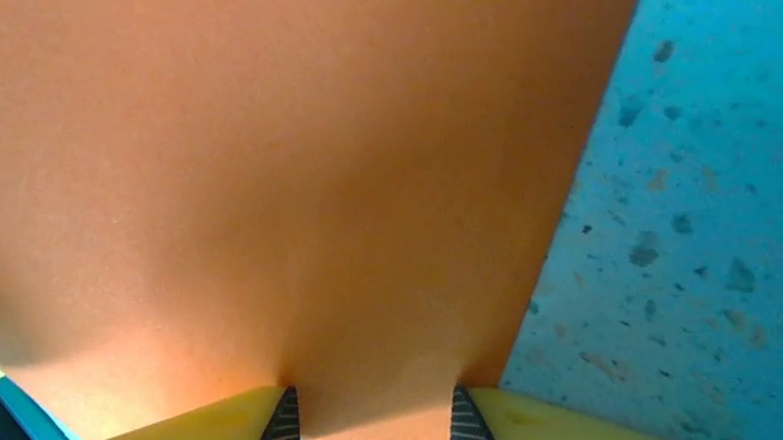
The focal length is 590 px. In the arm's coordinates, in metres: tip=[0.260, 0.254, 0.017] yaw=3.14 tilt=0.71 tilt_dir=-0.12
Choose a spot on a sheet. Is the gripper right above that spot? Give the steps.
Sheet: at (260, 101)
Where the gripper would land: (390, 401)
Error right in the picture ≈ -0.013 m
Error up in the picture ≈ 0.050 m
Picture right, in the arm's axes = (cos(yaw), sin(yaw)) = (cos(3.14), sin(3.14)) = (-1.000, 0.002)
Picture up, in the arm's axes = (-sin(yaw), cos(yaw)) = (-0.002, -1.000)
Move = error right × picture right + error up × picture up = -0.013 × (-1.000, 0.002) + 0.050 × (-0.002, -1.000) = (0.013, -0.050) m
Target = tip + move = (0.260, 0.254) + (0.013, -0.050) = (0.273, 0.204) m
Distance to move = √(0.013² + (-0.050)²) = 0.052 m
Lined up (within 0.02 m)? 0.052 ≥ 0.02, so no
